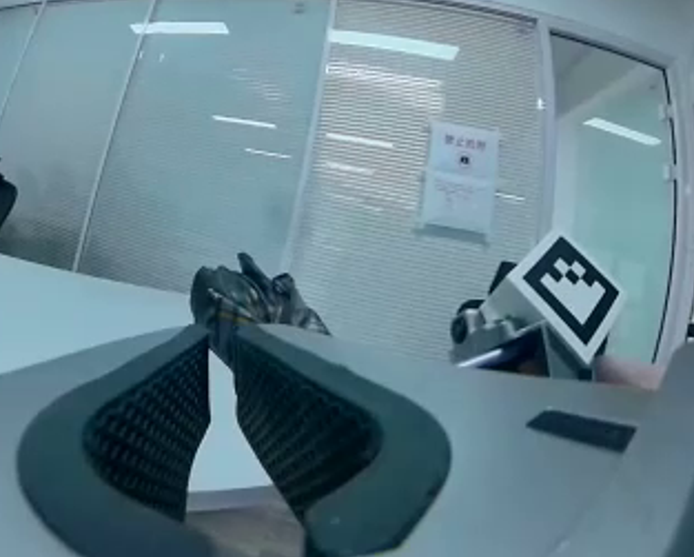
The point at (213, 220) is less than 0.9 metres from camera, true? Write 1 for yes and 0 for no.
0
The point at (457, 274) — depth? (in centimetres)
152.6 centimetres
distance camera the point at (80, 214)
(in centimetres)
136.1 centimetres
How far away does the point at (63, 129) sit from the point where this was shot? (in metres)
1.291 metres
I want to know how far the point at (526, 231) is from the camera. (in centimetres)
153.4 centimetres
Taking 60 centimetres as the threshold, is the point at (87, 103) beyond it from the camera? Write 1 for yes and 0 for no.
1
